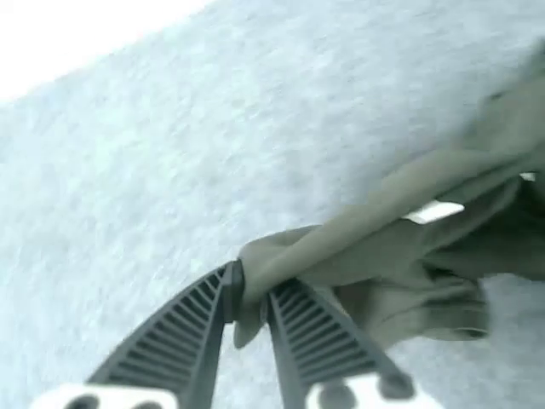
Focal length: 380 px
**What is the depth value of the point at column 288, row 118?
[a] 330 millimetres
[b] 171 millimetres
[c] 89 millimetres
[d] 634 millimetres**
a

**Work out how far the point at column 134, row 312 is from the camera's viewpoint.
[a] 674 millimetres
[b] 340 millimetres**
b

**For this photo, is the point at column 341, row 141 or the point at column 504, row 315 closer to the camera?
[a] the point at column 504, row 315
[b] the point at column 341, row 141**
a

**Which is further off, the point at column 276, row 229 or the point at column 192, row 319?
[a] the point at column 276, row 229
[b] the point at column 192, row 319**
a

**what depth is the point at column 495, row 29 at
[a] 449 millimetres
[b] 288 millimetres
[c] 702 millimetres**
b

